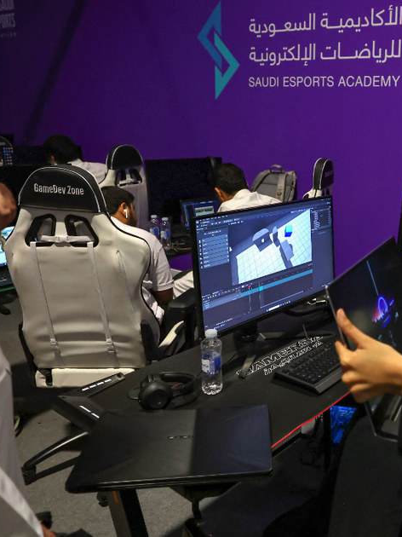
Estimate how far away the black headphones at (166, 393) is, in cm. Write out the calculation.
Edge pixels: (137, 395), (196, 384)
Actual span ≈ 17.3 cm
Span in pixels = √((196 - 137)² + (395 - 384)²) = 60 px
Focal length ≈ 510 px
Depth = focal length × actual span / span in pixels = 510 × 17.3 / 60 = 147.1 cm
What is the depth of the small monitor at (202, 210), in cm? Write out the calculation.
Edge pixels: (179, 204), (219, 204)
Actual span ≈ 32.9 cm
Span in pixels = 219 - 179 = 40 px
Depth = focal length × actual span / span in pixels = 510 × 32.9 / 40 = 419.5 cm
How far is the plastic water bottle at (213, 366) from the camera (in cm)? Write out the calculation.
Edge pixels: (211, 328), (212, 395)
Actual span ≈ 20.2 cm
Span in pixels = √((212 - 211)² + (395 - 328)²) = 67 px
Depth = focal length × actual span / span in pixels = 510 × 20.2 / 67 = 153.8 cm
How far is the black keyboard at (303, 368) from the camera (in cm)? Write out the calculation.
Edge pixels: (274, 378), (334, 344)
Actual span ≈ 21.5 cm
Span in pixels = √((334 - 274)² + (378 - 344)²) = 69 px
Depth = focal length × actual span / span in pixels = 510 × 21.5 / 69 = 158.9 cm
